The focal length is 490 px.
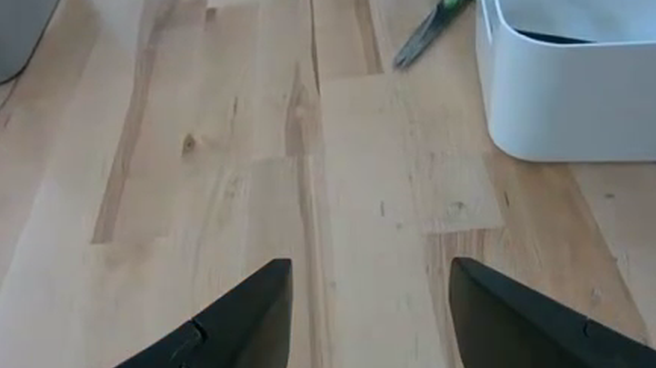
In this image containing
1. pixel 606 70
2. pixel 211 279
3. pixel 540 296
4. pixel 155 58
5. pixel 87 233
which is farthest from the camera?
pixel 155 58

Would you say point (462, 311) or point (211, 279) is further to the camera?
point (211, 279)

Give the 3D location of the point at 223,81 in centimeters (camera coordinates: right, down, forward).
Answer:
(-7.0, -6.9, 33.0)

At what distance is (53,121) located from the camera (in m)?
0.318

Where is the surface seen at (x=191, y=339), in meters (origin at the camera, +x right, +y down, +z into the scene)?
(-0.019, 0.022, 0.068)

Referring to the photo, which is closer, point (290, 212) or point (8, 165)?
point (290, 212)

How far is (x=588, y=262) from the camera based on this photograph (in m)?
0.219

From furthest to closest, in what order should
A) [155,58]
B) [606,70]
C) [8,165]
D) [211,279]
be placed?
[155,58], [8,165], [211,279], [606,70]

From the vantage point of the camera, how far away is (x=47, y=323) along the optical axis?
230mm

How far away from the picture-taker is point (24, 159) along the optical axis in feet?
0.980

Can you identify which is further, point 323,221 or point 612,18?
point 612,18

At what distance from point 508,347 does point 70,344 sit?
0.691 feet

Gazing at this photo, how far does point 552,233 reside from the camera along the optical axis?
230 millimetres

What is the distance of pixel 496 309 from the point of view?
0.082m

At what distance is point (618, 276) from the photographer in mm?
214

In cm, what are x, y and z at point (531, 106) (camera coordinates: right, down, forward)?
(9.4, -3.6, 22.6)

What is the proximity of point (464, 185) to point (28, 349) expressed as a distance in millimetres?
224

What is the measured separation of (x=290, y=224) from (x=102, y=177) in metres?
0.119

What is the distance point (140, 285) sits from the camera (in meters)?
0.238

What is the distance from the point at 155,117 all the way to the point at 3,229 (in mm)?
106

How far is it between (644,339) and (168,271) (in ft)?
0.698

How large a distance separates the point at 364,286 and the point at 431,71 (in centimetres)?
15.4

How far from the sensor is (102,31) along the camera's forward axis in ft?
1.284
